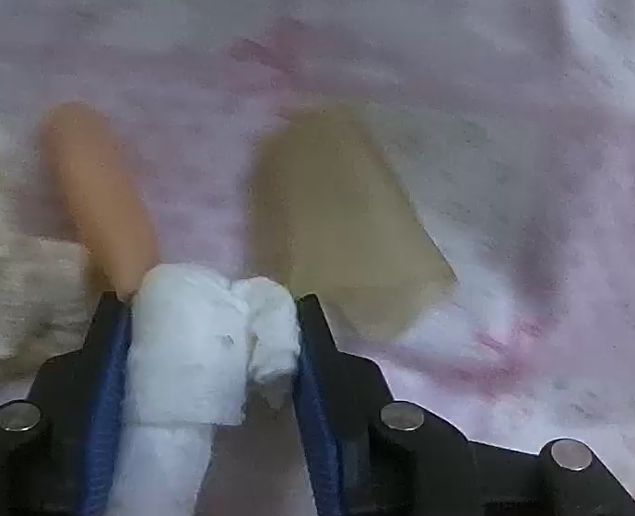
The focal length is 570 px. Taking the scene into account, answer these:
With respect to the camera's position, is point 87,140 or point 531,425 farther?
point 531,425

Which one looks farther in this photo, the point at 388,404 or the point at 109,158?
the point at 109,158

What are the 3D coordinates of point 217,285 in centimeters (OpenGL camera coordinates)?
(-1.9, -0.5, -10.8)

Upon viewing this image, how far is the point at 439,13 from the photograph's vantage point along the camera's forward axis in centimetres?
12.8

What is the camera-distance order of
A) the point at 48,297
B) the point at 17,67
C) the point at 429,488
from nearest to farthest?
the point at 429,488 < the point at 48,297 < the point at 17,67

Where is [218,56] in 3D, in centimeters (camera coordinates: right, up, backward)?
(-2.3, 4.9, -13.0)

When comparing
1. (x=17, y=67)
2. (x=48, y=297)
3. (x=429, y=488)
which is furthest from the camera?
(x=17, y=67)

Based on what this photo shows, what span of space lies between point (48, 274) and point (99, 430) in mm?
44

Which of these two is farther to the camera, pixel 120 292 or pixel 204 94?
pixel 204 94

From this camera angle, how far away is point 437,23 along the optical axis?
0.128m

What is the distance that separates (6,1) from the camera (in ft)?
0.415

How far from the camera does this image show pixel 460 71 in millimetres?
128

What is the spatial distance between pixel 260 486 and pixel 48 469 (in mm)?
65

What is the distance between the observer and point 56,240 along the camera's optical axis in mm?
122

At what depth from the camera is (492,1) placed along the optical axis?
128 millimetres

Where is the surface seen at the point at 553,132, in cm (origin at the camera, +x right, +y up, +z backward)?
(5.8, 2.8, -12.7)

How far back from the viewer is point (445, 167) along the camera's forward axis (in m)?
0.131

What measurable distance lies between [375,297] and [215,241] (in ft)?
0.132

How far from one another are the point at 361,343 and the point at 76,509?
0.077 metres

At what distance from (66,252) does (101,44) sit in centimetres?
5.5

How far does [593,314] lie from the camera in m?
0.136

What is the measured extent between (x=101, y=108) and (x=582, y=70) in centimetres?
12.2

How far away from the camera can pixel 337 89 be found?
0.131 m
